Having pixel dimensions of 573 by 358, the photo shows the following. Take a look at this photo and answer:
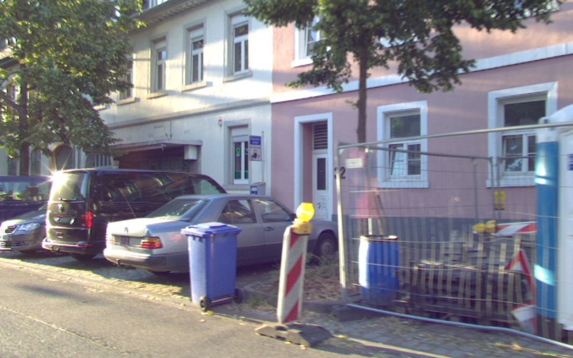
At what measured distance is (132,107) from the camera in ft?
72.1

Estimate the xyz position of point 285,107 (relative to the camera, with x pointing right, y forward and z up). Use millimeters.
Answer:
(-17, 16064, 2093)

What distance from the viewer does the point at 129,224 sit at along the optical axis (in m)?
8.32

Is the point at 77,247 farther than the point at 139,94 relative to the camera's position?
No

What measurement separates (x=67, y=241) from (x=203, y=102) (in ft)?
31.3

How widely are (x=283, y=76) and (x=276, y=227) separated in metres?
7.69

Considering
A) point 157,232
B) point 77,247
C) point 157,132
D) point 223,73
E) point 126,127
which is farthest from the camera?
point 126,127

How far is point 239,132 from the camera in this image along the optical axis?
17770mm

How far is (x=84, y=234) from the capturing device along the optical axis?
33.3ft

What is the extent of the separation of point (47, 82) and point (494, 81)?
1264 centimetres

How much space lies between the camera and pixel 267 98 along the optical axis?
16533 millimetres

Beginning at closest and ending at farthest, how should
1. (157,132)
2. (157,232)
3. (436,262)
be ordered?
(436,262)
(157,232)
(157,132)

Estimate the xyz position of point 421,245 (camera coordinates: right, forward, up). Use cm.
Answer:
(328, 1282, -158)

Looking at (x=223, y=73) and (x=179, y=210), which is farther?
(x=223, y=73)

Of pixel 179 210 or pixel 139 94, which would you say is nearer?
pixel 179 210

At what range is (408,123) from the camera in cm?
1387

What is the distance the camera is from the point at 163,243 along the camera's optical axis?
803cm

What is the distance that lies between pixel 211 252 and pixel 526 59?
8.24 metres

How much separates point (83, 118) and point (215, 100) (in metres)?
4.34

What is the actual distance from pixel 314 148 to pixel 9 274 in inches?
350

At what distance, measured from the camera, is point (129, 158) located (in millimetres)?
21605

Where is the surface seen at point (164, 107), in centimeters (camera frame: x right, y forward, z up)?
(-466, 2039, 263)

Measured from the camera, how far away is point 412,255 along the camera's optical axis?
11.8 m
